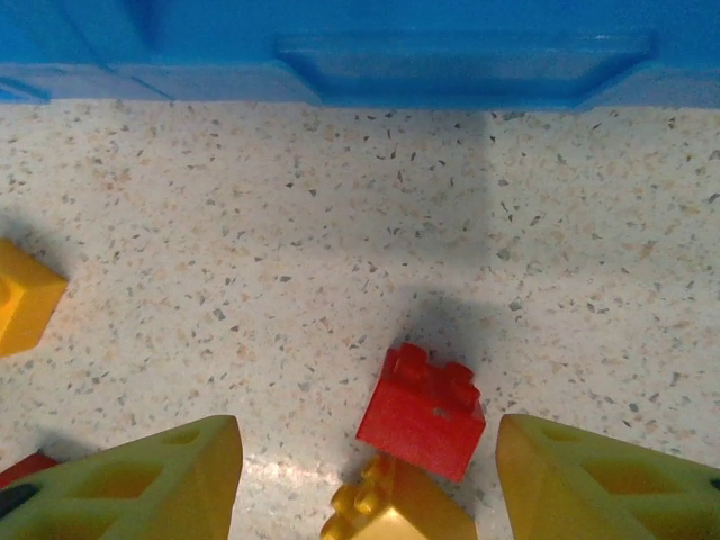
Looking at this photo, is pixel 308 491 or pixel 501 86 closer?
pixel 501 86

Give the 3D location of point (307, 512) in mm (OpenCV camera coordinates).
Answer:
(-20, 88, 163)

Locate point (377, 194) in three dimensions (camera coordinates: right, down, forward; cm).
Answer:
(0.5, -2.7, 14.6)

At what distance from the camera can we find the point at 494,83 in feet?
0.34

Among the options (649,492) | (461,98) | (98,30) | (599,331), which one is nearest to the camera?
(649,492)

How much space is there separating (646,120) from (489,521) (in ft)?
0.46

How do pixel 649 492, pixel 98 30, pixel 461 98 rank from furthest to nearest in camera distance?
pixel 461 98 > pixel 98 30 > pixel 649 492

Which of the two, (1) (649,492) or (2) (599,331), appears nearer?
(1) (649,492)

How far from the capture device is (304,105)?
0.15 meters

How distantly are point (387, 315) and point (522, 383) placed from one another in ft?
0.17

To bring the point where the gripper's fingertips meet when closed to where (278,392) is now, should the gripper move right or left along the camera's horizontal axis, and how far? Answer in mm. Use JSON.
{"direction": "left", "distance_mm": 31}

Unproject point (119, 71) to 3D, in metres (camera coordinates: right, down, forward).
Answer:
(-0.056, -0.047, 0.101)

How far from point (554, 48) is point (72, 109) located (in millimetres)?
160

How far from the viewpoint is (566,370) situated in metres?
0.14

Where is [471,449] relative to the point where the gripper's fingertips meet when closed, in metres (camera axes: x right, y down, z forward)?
(0.029, 0.013, 0.027)

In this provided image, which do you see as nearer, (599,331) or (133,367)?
(599,331)

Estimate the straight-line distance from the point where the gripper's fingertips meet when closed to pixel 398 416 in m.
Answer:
0.03

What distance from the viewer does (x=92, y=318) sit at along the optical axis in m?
0.17

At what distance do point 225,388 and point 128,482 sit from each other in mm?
91

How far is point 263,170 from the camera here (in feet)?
0.49

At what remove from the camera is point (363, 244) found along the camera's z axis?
148mm

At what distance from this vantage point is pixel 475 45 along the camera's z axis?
8.6 cm

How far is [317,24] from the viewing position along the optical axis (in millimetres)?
86

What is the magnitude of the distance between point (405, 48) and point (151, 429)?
0.16m

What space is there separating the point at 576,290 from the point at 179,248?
136 mm

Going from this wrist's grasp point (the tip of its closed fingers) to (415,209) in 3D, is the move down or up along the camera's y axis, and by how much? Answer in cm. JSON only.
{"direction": "up", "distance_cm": 5.6}

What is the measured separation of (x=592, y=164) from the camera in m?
0.14
